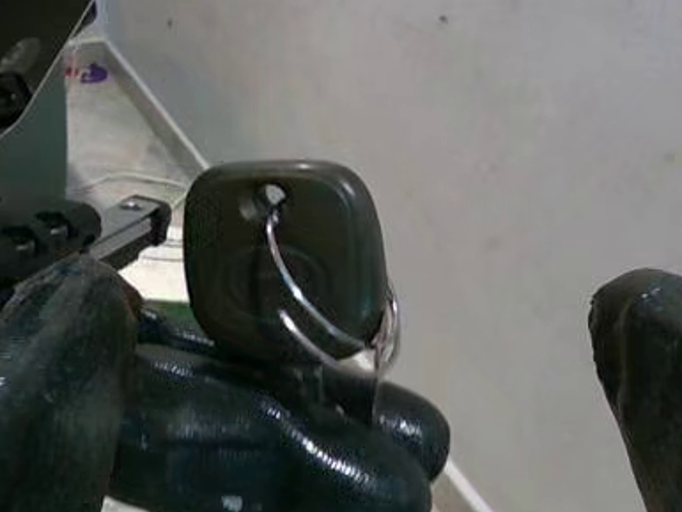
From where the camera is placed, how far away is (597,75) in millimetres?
733

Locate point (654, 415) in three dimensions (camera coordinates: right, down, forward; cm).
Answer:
(3.7, 1.9, 8.5)

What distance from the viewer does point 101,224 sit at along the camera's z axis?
160mm

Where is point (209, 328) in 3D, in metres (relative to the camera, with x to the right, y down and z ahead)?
(-0.022, 0.013, 0.123)

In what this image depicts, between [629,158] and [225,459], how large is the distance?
2.266ft

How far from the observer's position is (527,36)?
800 millimetres

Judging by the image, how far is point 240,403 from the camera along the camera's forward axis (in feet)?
0.391

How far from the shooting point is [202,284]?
0.397ft

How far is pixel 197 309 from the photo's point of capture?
12.3cm

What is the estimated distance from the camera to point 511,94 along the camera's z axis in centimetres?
83.5

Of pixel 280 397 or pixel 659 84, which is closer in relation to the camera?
pixel 280 397

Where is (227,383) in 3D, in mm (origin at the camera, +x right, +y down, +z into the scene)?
(-19, 22, 123)

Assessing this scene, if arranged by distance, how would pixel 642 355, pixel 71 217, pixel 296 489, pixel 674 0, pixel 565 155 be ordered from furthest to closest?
pixel 565 155
pixel 674 0
pixel 71 217
pixel 296 489
pixel 642 355

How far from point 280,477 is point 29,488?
54mm

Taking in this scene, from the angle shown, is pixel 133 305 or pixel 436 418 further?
pixel 436 418

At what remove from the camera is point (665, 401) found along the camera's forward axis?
0.082 meters

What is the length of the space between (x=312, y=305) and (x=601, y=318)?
4.3 cm

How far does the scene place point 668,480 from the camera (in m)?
0.082

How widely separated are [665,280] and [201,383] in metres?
0.075

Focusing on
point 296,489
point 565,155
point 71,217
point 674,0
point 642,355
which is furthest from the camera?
point 565,155

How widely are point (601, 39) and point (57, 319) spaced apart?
2.428 ft

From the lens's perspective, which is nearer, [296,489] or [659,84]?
[296,489]

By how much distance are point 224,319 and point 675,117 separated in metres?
0.656
